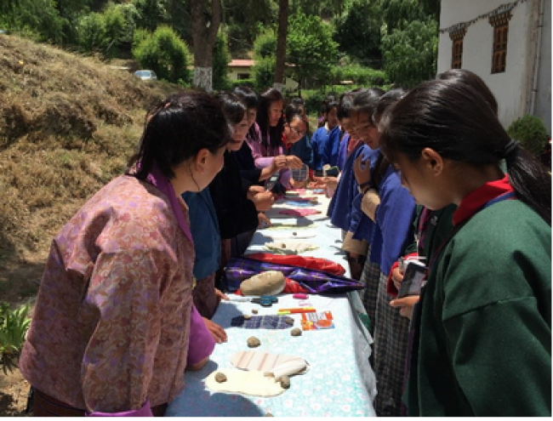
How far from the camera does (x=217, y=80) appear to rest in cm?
2727

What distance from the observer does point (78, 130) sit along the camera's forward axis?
848 cm

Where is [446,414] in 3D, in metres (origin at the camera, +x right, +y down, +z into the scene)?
(0.33, 0.40, 1.07)

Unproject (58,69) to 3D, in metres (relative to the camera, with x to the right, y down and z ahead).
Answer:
(-3.72, -2.41, 9.40)

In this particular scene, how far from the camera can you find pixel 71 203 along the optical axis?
277 inches

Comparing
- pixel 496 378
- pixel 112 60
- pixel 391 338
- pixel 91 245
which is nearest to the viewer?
pixel 496 378

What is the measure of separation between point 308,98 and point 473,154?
25333 mm

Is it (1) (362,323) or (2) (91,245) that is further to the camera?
(1) (362,323)

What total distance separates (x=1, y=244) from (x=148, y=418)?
5.38m

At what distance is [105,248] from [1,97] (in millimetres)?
7703

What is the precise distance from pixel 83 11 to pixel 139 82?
20.3m

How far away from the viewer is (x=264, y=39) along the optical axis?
33.2m

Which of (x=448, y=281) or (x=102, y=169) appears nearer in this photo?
(x=448, y=281)

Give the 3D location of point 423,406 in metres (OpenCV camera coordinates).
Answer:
(0.29, 0.39, 1.09)

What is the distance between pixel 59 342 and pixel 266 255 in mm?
1741

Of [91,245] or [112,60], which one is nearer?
[91,245]

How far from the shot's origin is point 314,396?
65.0 inches

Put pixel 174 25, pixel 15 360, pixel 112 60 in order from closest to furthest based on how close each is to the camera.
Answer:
pixel 15 360 < pixel 112 60 < pixel 174 25

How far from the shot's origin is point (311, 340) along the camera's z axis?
6.59ft

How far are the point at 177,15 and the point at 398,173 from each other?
127 feet

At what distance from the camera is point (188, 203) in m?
2.16

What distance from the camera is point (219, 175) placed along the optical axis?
2760 millimetres

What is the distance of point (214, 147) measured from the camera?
1402 millimetres
